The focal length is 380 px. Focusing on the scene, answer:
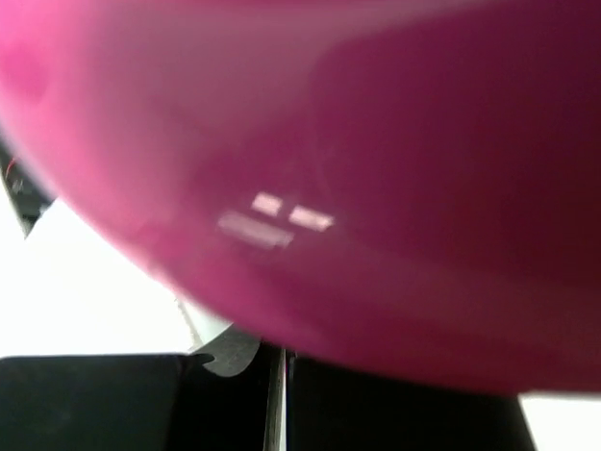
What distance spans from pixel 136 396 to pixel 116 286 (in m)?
0.326

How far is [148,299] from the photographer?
12.09 inches

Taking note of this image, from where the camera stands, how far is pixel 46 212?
372 mm

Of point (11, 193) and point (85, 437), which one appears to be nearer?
point (85, 437)

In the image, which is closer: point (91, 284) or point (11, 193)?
point (91, 284)

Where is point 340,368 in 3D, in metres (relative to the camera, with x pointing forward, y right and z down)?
(0.032, 0.003, 0.012)

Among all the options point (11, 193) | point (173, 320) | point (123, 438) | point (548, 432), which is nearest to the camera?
point (123, 438)

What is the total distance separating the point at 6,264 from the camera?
1.251 ft

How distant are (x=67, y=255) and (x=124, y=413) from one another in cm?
37.8

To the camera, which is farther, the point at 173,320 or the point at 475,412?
the point at 173,320

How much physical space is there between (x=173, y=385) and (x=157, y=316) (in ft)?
0.967

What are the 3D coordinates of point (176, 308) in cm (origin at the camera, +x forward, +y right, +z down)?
(29.6, -9.7, 6.5)

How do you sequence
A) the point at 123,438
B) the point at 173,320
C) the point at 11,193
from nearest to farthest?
the point at 123,438 < the point at 173,320 < the point at 11,193

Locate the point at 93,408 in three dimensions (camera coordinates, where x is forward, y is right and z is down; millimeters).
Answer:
(31, -17, 15)

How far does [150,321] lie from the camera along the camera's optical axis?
304 millimetres

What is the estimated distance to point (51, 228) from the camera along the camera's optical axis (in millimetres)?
366

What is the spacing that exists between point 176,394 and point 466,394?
24 millimetres

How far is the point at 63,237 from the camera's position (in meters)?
0.356

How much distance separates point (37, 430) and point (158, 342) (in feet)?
0.968

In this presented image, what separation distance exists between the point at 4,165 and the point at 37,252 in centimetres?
12.5

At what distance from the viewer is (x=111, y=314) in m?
0.320

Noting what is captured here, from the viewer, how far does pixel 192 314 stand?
0.952 feet

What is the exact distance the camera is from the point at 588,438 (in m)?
0.191
